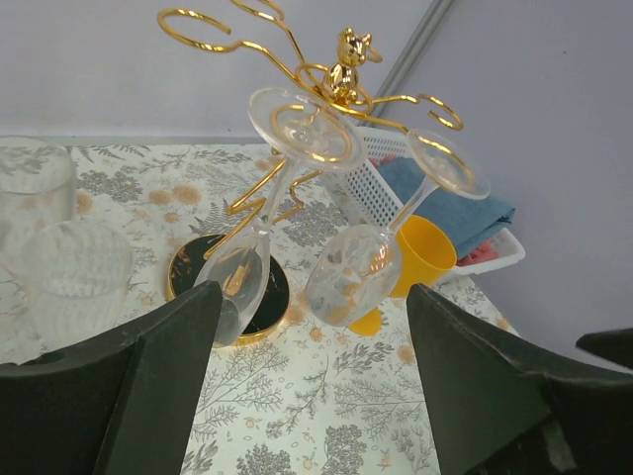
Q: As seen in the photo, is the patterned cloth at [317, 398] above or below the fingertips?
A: Below.
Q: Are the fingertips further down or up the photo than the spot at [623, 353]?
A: Up.
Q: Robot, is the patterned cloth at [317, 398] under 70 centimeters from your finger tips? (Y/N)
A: Y.
